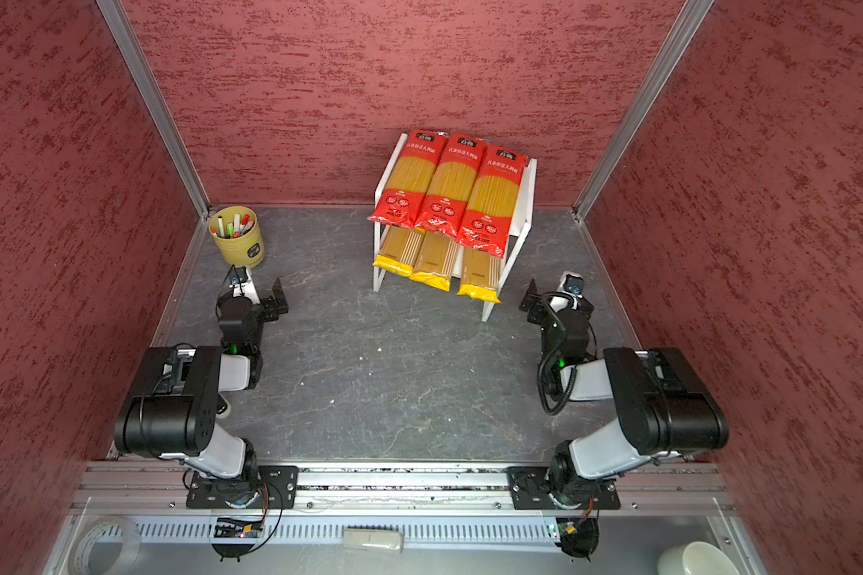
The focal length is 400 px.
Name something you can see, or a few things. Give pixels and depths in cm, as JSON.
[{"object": "yellow pen holder cup", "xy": [236, 232], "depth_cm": 102.8}]
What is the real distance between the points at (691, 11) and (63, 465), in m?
1.500
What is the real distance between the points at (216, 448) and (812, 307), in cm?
92.7
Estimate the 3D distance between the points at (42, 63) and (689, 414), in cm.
107.0
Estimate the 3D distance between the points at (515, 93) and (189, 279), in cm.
97.3
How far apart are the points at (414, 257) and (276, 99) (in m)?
0.523
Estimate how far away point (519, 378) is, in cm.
90.2
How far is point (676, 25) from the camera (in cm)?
85.0
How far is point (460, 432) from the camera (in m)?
0.825
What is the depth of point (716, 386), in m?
0.778
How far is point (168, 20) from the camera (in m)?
0.847
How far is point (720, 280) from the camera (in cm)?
77.2
